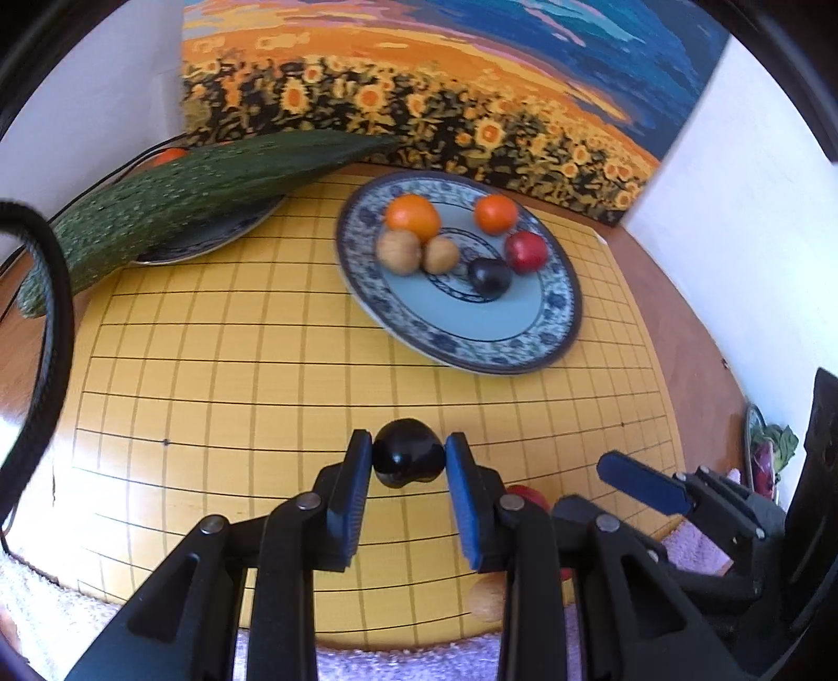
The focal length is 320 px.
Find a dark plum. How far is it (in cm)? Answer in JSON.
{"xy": [407, 452], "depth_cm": 11.3}
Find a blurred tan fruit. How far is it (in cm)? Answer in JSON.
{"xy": [485, 603], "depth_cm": 10.9}
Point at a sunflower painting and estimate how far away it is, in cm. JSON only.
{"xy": [419, 95], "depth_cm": 19.8}
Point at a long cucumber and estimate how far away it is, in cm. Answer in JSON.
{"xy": [173, 194], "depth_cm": 12.6}
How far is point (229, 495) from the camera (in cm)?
12.2
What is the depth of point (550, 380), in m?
0.190
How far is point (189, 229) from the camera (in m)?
0.148
